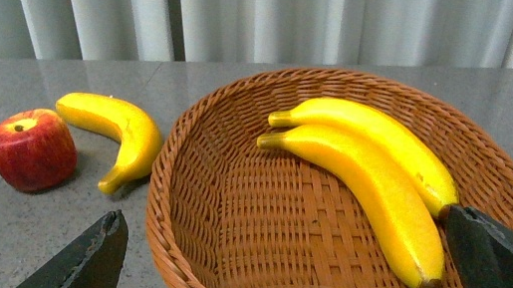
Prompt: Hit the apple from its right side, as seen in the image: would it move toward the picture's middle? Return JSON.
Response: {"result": "no"}

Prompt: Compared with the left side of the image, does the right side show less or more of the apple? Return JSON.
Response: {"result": "less"}

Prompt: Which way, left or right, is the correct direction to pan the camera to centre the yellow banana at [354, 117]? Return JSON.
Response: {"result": "right"}

